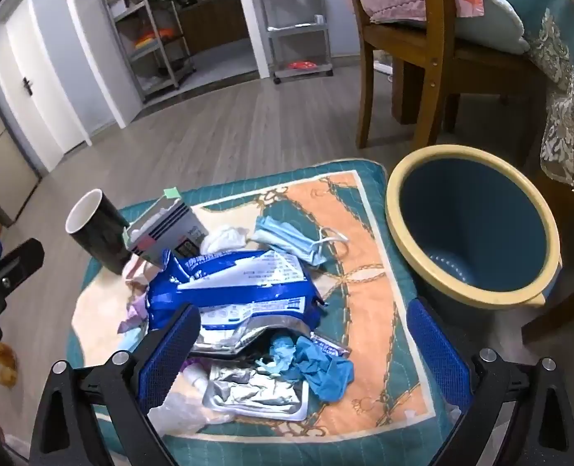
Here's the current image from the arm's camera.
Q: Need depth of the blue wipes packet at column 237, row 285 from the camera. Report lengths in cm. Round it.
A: 22 centimeters.
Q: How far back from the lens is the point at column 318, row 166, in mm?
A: 386 millimeters.
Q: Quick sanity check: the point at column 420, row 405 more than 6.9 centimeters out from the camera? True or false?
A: True.
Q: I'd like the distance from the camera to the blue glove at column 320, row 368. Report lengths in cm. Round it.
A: 18 centimeters.
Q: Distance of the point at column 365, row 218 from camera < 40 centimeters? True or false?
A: True.
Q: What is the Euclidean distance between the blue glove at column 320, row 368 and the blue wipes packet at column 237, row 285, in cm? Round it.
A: 10 centimeters.
